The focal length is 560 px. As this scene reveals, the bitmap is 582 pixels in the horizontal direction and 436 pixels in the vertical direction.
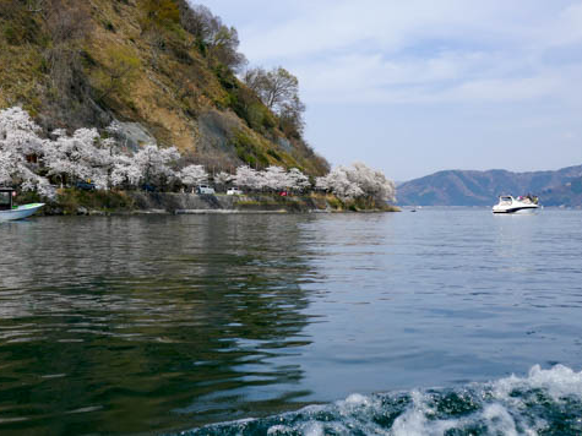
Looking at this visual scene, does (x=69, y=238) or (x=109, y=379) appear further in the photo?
(x=69, y=238)

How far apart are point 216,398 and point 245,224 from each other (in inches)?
2599

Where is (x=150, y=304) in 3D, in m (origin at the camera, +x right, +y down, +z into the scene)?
(-4.12, 2.53, 16.63)

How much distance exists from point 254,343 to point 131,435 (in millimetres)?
5126

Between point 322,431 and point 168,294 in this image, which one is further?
point 168,294

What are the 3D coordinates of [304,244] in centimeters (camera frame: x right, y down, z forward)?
(100, 194, 4146)

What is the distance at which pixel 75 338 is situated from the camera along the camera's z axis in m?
12.2

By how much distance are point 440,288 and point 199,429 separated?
15128mm

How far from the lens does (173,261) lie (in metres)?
28.5

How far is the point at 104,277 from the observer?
22.3 meters

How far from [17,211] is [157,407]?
77.4 m

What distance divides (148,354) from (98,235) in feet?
126

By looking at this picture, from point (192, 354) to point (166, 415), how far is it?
3354 millimetres

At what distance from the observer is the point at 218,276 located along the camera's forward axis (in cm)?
2312

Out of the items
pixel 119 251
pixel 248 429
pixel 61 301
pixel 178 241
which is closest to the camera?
pixel 248 429

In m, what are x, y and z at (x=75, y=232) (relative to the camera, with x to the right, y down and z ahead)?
(-19.52, 1.28, 51.61)

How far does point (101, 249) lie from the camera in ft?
114

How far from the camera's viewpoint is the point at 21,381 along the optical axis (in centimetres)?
918

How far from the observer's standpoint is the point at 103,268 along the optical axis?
25.0 m

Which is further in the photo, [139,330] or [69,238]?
[69,238]

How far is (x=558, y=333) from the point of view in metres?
13.2

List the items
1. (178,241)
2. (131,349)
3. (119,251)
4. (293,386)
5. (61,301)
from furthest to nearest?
(178,241), (119,251), (61,301), (131,349), (293,386)

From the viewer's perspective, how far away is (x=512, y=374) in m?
9.58
